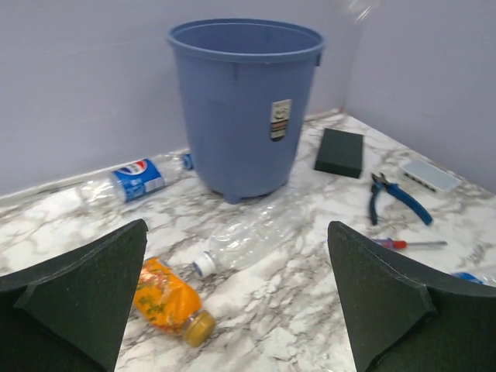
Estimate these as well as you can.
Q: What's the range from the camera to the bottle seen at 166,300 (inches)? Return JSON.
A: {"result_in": 14.2}
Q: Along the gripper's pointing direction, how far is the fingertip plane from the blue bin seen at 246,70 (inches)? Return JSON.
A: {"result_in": 11.3}
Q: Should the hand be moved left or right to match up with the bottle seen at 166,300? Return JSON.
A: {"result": "left"}
